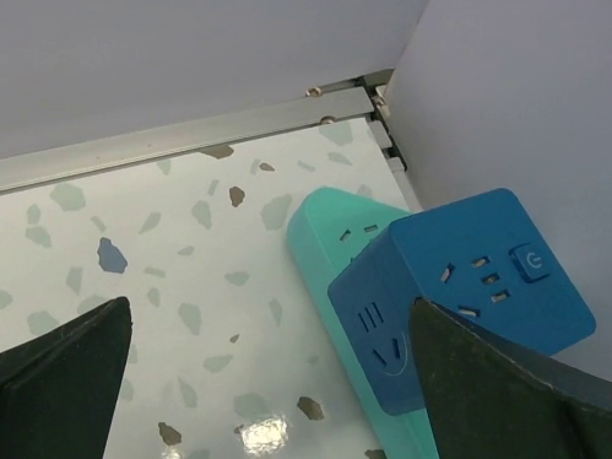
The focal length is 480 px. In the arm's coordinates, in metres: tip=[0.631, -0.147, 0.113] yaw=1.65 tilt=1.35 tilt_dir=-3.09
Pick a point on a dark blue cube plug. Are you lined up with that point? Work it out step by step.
Dark blue cube plug: pixel (460, 296)
Where the gripper would land if lowered straight down: (250, 376)
Gap right in the picture ≈ 0.065 m
Gap up in the picture ≈ 0.008 m
Picture right, in the arm's axes = (cos(yaw), sin(yaw)) = (cos(1.65), sin(1.65)) = (-0.079, 0.997)
Picture up, in the arm's axes = (-sin(yaw), cos(yaw)) = (-0.997, -0.079)
Move = gap right · picture right + gap up · picture up = 0.065 · (-0.079, 0.997) + 0.008 · (-0.997, -0.079) = (-0.013, 0.064) m
New position = tip + move = (0.631, -0.147) + (-0.013, 0.064) = (0.618, -0.083) m
Length of the move = √((-0.013)² + 0.064²) = 0.065 m
Lined up (within 0.02 m)? 0.065 ≥ 0.02, so no
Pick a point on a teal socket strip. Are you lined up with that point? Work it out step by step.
Teal socket strip: pixel (344, 247)
Where the gripper would land if lowered straight down: (250, 376)
Gap right in the picture ≈ 0.043 m
Gap up in the picture ≈ 0.057 m
Picture right, in the arm's axes = (cos(yaw), sin(yaw)) = (cos(1.65), sin(1.65)) = (-0.079, 0.997)
Picture up, in the arm's axes = (-sin(yaw), cos(yaw)) = (-0.997, -0.079)
Move = gap right · picture right + gap up · picture up = 0.043 · (-0.079, 0.997) + 0.057 · (-0.997, -0.079) = (-0.060, 0.038) m
New position = tip + move = (0.631, -0.147) + (-0.060, 0.038) = (0.571, -0.109) m
Length of the move = √((-0.060)² + 0.038²) = 0.071 m
Lined up (within 0.02 m)? 0.071 ≥ 0.02, so no
